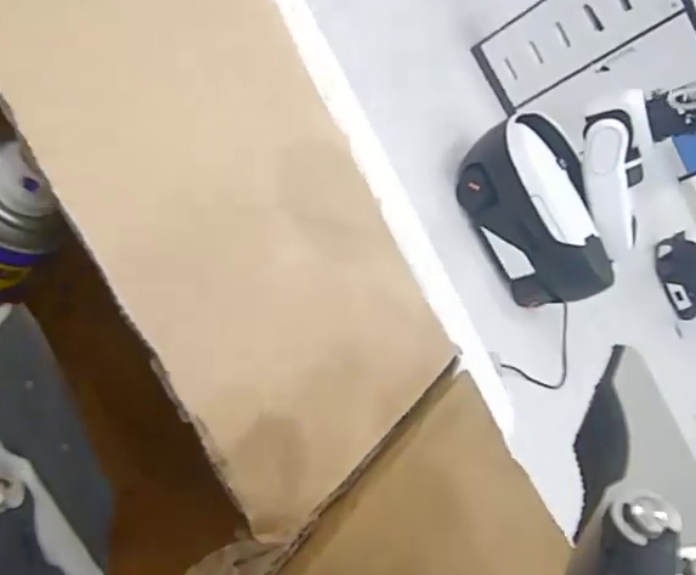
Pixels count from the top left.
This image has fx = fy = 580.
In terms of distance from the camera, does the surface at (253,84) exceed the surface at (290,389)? yes
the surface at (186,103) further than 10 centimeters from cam yes
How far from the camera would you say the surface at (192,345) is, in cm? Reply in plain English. The surface at (192,345) is at a depth of 15.6 centimeters.
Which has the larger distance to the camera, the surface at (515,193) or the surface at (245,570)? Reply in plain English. Between the surface at (515,193) and the surface at (245,570), the more distant from the lens is the surface at (515,193).
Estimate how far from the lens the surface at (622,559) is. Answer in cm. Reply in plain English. From where the picture was taken, the surface at (622,559) is about 7.8 centimeters away.
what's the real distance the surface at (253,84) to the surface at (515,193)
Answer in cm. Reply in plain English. The surface at (253,84) and the surface at (515,193) are 183.6 centimeters apart.
